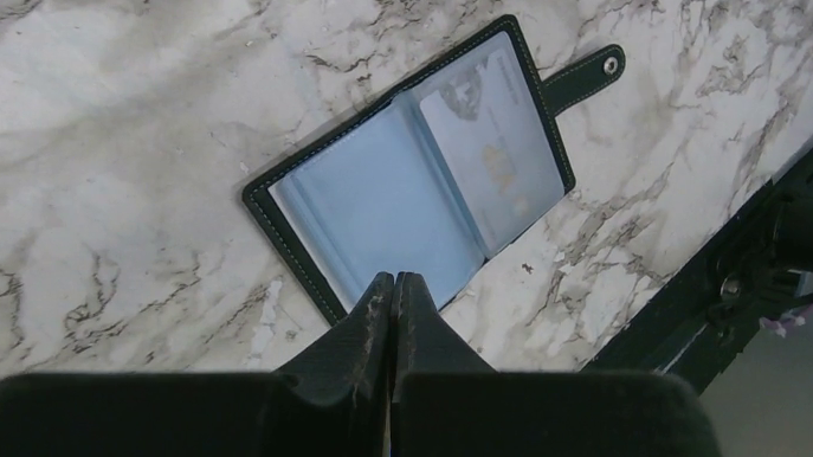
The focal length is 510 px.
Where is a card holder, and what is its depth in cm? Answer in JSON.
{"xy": [425, 184], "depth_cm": 23.3}
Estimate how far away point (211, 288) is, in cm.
20.0
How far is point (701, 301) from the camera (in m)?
0.405
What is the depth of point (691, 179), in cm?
36.9
